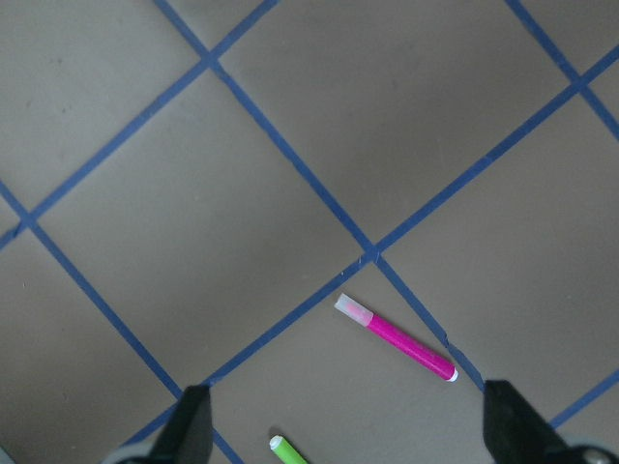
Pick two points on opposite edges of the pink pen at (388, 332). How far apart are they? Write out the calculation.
True size ~ 13.4 cm
Edge pixels: (338, 299), (456, 377)
Apparent size = sqrt((456 - 338)**2 + (377 - 299)**2) = 141 px
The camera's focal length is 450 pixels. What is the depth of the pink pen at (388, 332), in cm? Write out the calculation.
Distance from the camera = focal length * true size / apparent size = 450 * 13.4 / 141 = 42.8 cm
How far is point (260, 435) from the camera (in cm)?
45.0
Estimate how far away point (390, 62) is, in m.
0.41
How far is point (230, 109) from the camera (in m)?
0.42
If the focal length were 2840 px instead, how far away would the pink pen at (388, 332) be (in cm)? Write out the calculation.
Distance from the camera = focal length * true size / apparent size = 2840 * 13.4 / 141 = 269.9 cm
